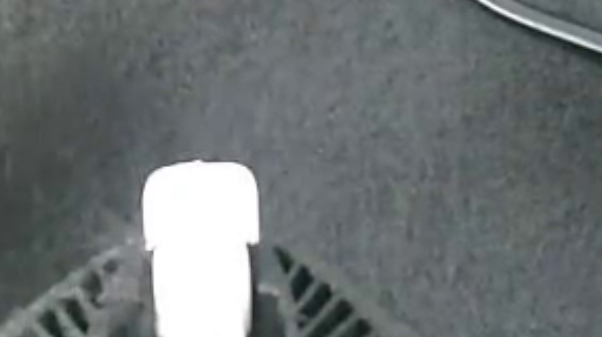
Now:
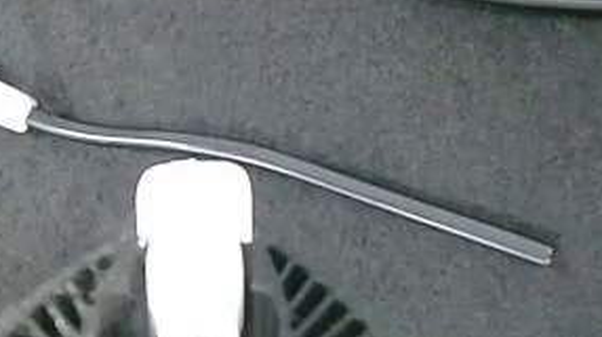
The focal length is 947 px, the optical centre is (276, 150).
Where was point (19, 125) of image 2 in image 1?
out of view
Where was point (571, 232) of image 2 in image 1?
out of view
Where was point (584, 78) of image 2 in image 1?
out of view
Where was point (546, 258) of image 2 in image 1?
out of view
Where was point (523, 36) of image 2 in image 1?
out of view
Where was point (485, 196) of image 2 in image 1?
out of view
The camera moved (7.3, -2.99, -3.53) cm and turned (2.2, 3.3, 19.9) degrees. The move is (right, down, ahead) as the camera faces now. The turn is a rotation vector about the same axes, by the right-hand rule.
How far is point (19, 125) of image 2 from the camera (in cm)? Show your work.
Same point in image 1: out of view, so can't triangulate
Estimated depth ≈ 23.6 cm
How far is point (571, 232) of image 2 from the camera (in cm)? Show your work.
Same point in image 1: out of view, so can't triangulate
Estimated depth ≈ 20.9 cm
